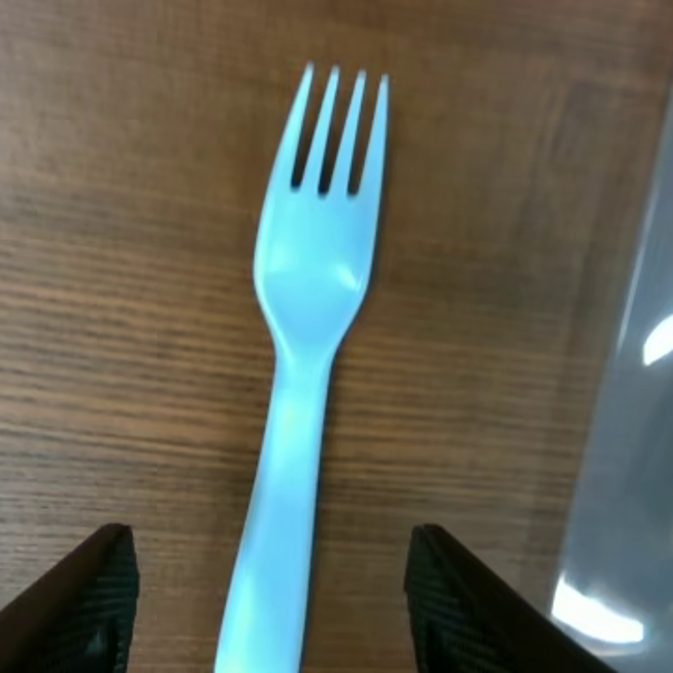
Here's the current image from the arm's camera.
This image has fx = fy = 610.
The depth at the white plastic fork @ column 316, row 242 is 128 millimeters.
The left-right offset of the white plastic fork @ column 316, row 242 with respect to the end effector is 9 millimeters right.
To bring the jaws onto the white plastic fork @ column 316, row 242 vertically in the wrist view, the gripper should travel 34 millimeters up.
